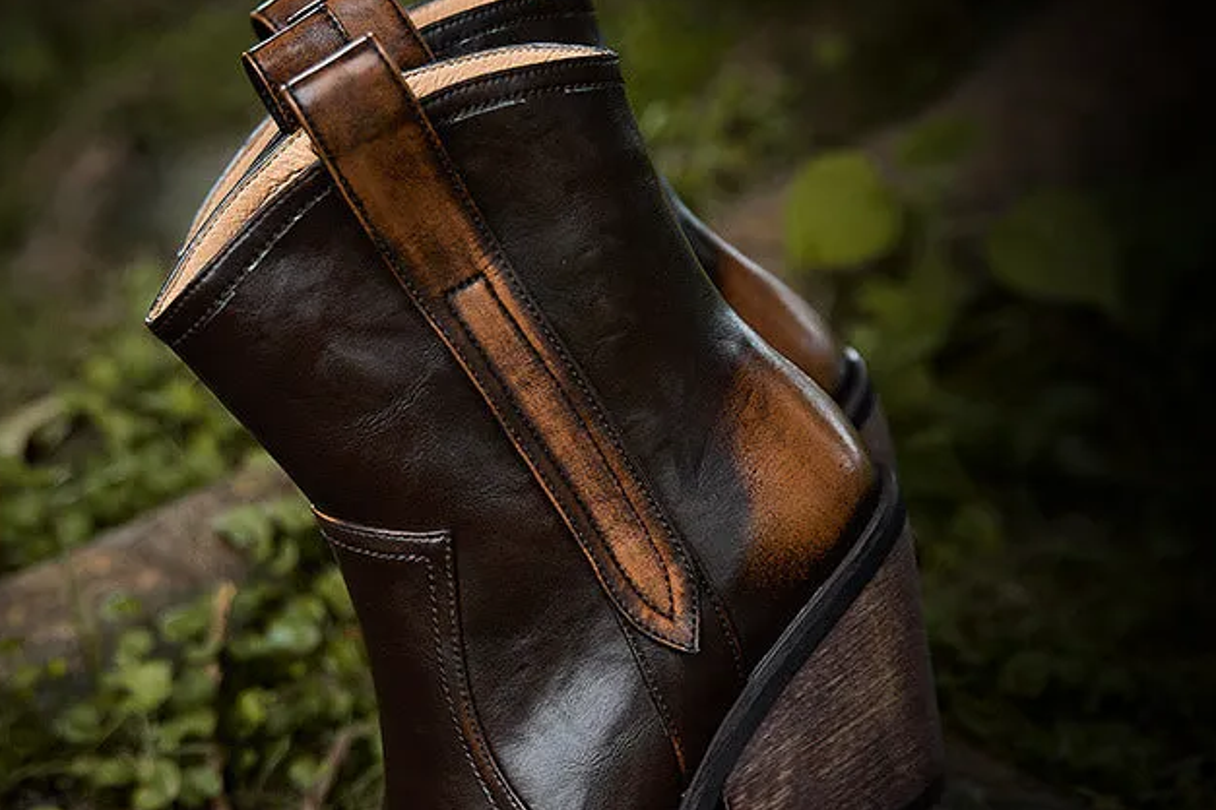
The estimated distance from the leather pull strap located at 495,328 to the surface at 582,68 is 6.7 centimetres.
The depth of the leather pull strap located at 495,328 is 53.1 centimetres.
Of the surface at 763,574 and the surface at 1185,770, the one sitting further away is the surface at 1185,770.
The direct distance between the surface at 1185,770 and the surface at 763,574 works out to 19.1 centimetres.
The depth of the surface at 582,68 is 53.0 centimetres.
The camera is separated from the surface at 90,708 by 70.8 centimetres.
